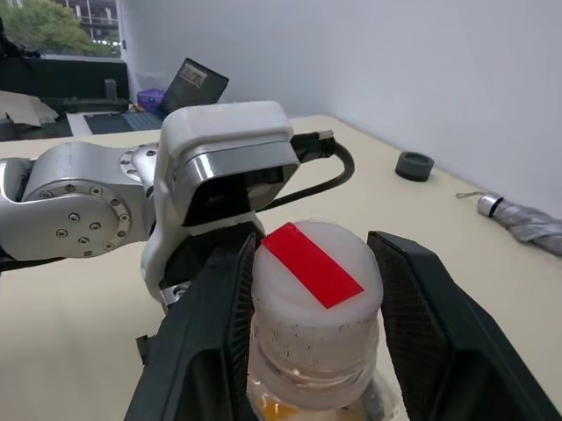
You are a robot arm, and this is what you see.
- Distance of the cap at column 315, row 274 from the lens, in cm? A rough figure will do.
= 9
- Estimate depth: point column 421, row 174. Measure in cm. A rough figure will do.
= 65
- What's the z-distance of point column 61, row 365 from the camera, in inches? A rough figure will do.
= 10
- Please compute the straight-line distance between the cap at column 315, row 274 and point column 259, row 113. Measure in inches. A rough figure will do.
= 3
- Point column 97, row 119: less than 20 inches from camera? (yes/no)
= No
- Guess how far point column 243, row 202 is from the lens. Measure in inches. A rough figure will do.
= 6
